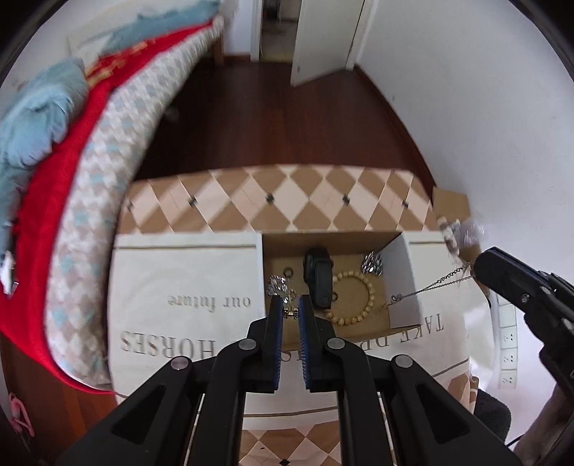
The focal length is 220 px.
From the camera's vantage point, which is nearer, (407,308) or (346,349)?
(346,349)

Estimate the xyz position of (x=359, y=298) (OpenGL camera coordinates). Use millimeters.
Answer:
(96, -75, -285)

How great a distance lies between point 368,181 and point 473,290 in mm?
644

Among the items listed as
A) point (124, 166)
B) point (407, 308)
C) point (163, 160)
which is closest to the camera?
point (407, 308)

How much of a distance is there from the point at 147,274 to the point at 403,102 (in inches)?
60.65

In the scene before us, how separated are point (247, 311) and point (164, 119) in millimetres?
1307

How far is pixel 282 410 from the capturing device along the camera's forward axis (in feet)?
0.712

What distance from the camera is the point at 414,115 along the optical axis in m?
0.986

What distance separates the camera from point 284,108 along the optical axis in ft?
3.702

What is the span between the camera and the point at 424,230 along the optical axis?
0.344 metres

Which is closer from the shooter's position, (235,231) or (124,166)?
(235,231)

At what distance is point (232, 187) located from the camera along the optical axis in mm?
331

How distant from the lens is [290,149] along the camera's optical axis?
0.989m

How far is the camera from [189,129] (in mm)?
993

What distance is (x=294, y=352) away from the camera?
250mm

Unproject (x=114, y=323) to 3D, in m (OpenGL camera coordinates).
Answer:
(-0.252, -0.115, -0.228)

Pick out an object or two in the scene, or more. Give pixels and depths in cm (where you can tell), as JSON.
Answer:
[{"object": "white cloth", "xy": [187, 287], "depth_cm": 26.6}, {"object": "black watch", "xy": [318, 278], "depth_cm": 24.0}, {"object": "checkered tan tabletop", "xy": [273, 197], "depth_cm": 33.1}, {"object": "wooden bead bracelet", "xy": [353, 299]}, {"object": "small open cardboard box", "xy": [359, 240], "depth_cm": 26.8}]

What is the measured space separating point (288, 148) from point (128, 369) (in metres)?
1.027
